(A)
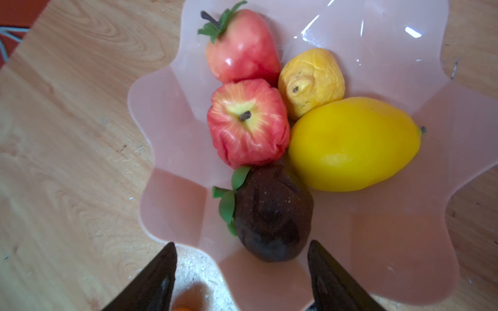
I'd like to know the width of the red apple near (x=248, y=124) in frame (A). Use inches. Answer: Approx. 2.3 in.
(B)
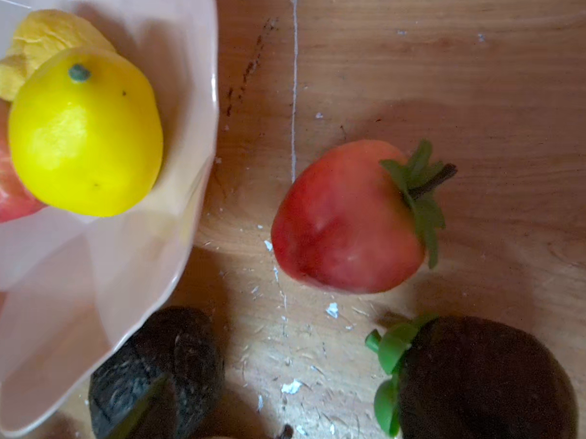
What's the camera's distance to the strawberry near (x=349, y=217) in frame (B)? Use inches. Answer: Approx. 4.8 in.
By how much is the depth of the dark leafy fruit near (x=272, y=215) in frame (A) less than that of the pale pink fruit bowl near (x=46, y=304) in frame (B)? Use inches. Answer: 3.2 in.
